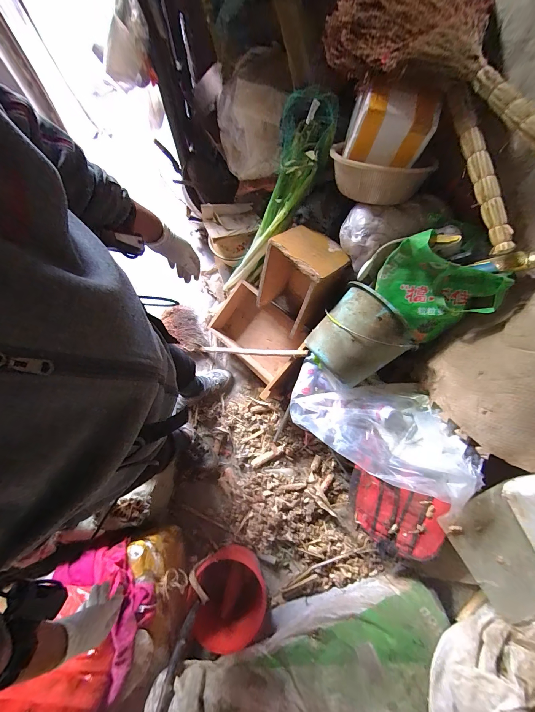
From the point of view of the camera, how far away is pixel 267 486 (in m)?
1.201

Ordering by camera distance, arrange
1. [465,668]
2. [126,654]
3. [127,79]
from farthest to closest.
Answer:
[127,79]
[126,654]
[465,668]

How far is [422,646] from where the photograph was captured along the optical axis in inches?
26.13

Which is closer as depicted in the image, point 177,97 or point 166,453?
point 166,453

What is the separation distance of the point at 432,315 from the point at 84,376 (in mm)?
863

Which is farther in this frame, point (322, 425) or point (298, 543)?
point (298, 543)

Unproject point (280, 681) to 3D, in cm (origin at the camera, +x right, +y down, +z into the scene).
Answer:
(3.0, 76.6, 67.0)

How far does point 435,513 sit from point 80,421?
35.45 inches

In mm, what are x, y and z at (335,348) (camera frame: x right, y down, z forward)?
(199, -23, 841)

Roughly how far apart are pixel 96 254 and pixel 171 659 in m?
1.076

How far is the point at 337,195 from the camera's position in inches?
35.56

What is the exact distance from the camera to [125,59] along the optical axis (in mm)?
963

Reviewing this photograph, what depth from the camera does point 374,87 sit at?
2.203 feet

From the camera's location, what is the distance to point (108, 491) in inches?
14.98

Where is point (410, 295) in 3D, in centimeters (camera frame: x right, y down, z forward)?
(41.1, -17.3, 82.1)

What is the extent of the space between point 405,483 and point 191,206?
1485 mm

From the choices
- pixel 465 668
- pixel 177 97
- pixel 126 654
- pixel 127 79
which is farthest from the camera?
pixel 177 97

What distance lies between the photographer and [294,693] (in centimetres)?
64.8

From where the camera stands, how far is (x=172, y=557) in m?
0.967

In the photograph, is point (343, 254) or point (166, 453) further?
point (343, 254)

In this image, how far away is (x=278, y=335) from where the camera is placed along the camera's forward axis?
1319 mm

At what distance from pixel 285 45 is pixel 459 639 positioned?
1.590 metres

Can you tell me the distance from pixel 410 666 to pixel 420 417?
573 mm
